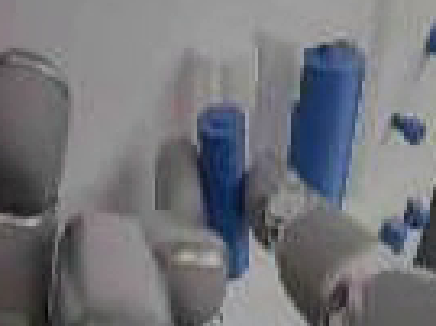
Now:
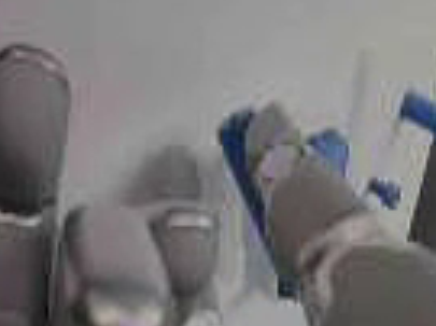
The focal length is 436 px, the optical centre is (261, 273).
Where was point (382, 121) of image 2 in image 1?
[407, 53]
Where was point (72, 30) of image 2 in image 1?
out of view
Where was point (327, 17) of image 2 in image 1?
out of view
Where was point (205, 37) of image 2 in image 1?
out of view
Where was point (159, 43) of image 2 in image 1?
out of view
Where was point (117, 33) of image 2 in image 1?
out of view
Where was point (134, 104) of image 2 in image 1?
out of view
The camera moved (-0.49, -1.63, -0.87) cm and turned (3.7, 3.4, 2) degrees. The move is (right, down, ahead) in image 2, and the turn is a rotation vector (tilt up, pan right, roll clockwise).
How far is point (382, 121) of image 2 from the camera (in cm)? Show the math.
Match in image 1: (407, 53)
Lens distortion: too large to triangulate
Depth by eye ≈ 25.0 cm
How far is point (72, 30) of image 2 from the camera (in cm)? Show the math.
Match in image 1: out of view, so can't triangulate
Depth by eye ≈ 9.8 cm
